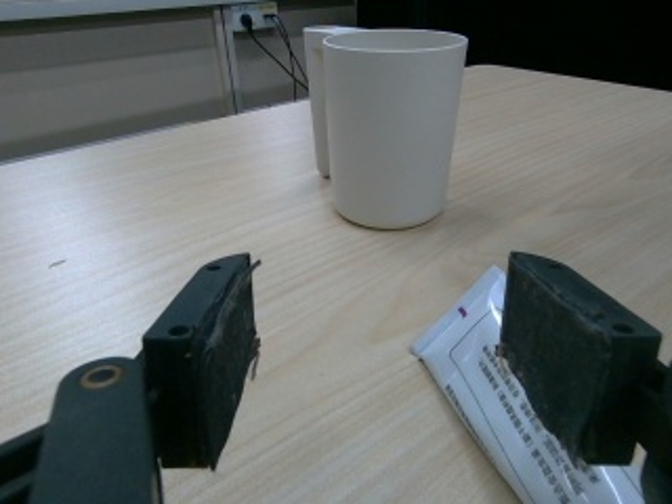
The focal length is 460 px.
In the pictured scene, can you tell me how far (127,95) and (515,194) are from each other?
1179mm

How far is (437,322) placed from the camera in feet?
0.57

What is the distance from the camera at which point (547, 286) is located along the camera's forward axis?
0.08 metres

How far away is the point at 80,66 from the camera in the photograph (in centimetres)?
110.2

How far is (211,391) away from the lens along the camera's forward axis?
2.87 inches

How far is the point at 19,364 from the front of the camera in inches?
6.91

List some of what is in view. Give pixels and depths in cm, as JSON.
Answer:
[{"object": "cup", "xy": [393, 127], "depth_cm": 22.0}]

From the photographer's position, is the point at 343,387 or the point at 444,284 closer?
the point at 343,387

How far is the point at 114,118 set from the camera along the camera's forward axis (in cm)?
120.9

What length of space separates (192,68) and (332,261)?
1201 millimetres

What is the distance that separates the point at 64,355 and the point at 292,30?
1369 millimetres

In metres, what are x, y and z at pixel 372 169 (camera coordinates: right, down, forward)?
(0.019, -0.043, 0.235)

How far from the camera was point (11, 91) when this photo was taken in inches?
41.94

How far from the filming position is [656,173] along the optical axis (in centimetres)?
31.4

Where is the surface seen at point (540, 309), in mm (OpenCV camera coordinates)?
(39, 11, 85)

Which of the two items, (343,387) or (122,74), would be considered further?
(122,74)

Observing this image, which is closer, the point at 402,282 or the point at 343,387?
the point at 343,387

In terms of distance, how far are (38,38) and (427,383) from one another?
4.089 feet
